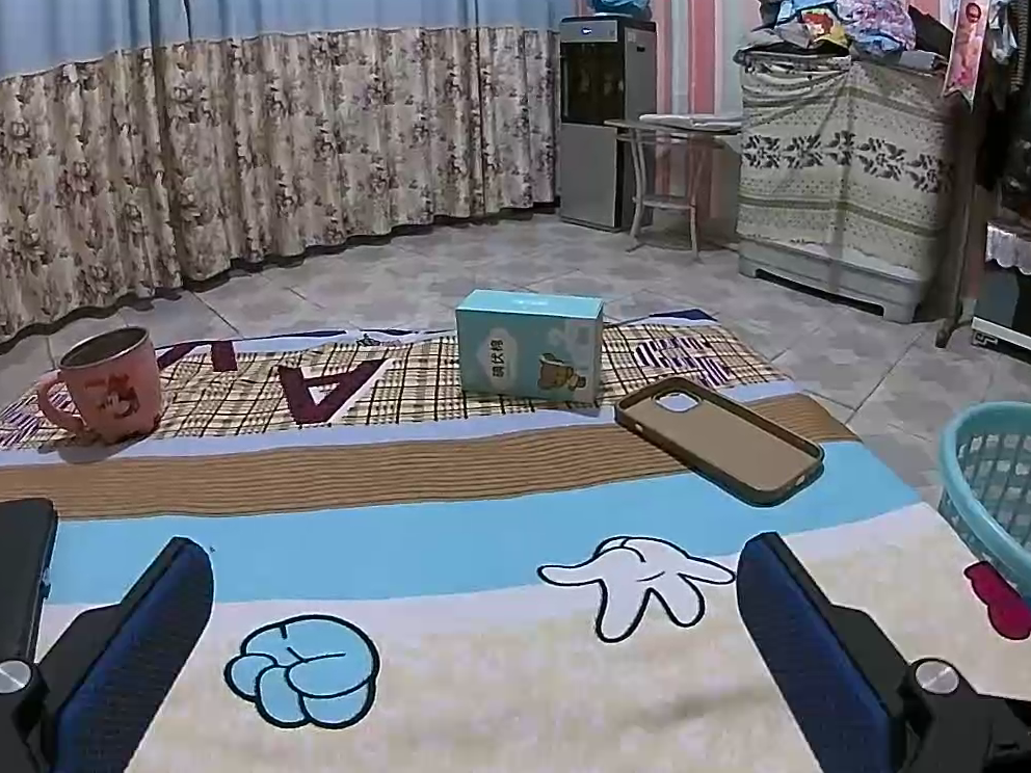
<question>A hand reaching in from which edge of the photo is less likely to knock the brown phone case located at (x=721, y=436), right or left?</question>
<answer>left</answer>
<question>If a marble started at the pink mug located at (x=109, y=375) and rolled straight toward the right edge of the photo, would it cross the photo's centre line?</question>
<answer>yes</answer>
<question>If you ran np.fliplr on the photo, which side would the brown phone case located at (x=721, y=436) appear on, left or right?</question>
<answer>left</answer>
